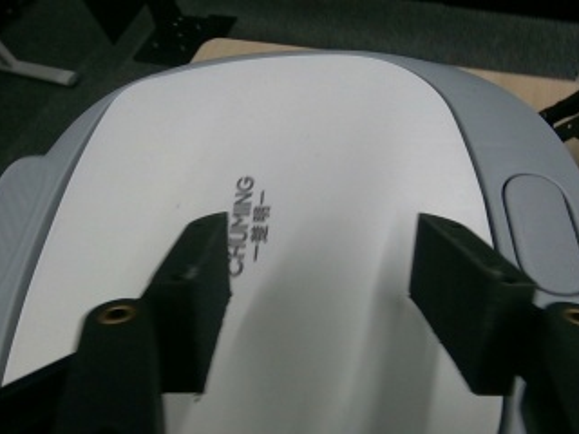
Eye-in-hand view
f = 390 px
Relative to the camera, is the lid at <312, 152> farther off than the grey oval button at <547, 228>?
yes
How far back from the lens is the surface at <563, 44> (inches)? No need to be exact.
Approximately 53 in.
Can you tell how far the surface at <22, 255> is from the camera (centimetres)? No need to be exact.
Depth: 14 cm.
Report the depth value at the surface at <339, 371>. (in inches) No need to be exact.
Close to 4 in.
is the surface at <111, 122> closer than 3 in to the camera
no
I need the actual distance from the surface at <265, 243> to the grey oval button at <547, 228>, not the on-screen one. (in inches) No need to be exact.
~4 in
